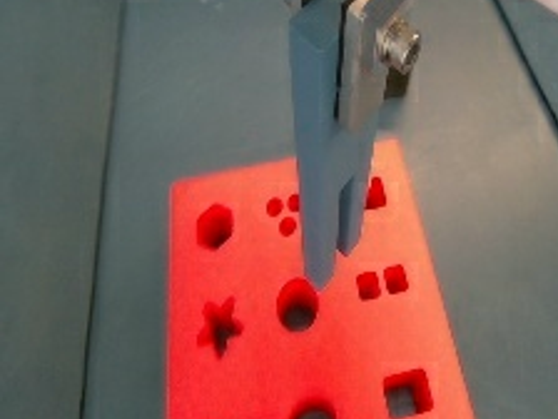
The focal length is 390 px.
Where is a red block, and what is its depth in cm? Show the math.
Location: (320, 342)
Edges: (168, 309), (442, 309)
Size in pixels = 442 - 168 = 274 px
Physical size: about 22.9 cm
Depth = focal length * physical size / size in pixels = 390 * 22.9 / 274 = 32.6 cm
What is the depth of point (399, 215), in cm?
36.2
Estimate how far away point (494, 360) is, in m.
0.355
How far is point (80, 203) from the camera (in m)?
0.398
